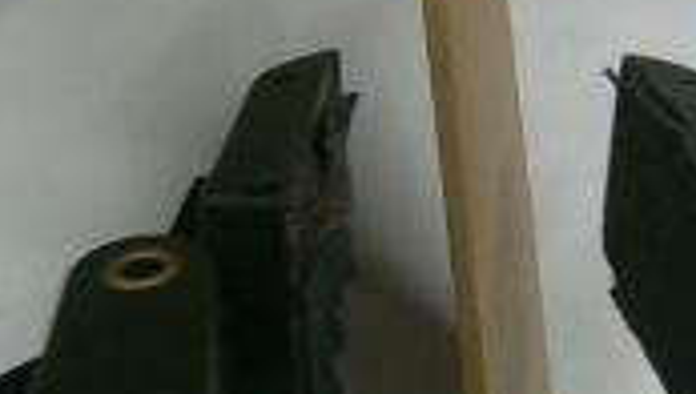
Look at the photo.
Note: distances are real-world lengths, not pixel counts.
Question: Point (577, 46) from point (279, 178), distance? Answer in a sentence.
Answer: Measured in 3D, the distance from point (577, 46) to point (279, 178) is 5.0 inches.

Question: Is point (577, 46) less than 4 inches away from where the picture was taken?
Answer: No.

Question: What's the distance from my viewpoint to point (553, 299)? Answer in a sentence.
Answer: The range from the camera to point (553, 299) is 6.4 inches.

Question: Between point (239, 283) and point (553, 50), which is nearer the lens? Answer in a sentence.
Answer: Of point (553, 50) and point (239, 283), the camera is closer to point (239, 283).

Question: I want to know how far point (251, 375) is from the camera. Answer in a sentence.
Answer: The distance from the camera to point (251, 375) is 3.1 inches.

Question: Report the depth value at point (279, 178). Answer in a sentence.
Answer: The camera's distance to point (279, 178) comes out to 3.1 inches.

